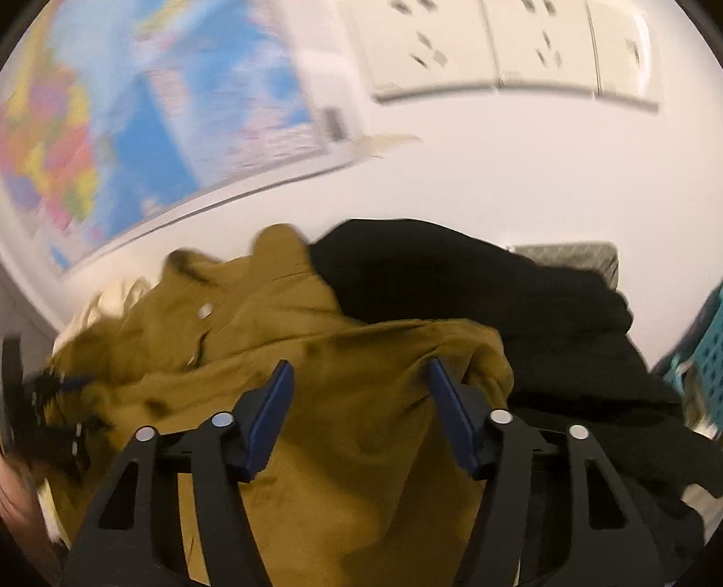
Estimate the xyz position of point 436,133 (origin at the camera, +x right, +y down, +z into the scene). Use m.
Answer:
(0.065, -0.137, 0.212)

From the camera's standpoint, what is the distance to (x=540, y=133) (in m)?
0.185

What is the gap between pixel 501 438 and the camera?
0.068m

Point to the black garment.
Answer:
[498, 295]

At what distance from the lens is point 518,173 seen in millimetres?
221

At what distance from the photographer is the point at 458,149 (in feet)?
0.717

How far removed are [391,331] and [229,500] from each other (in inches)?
4.84

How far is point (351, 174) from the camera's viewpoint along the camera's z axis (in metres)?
0.254

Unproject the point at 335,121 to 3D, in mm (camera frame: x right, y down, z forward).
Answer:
(-23, -150, 215)

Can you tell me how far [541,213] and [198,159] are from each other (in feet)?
1.214

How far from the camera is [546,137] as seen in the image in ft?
0.607

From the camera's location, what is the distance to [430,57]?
0.525 ft

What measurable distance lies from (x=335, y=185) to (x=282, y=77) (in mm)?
121

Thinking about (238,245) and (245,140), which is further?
(238,245)

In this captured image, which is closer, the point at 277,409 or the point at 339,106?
the point at 277,409

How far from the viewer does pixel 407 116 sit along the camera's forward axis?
0.205 m

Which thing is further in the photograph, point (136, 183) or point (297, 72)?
point (136, 183)

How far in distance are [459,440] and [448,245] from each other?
0.171 m
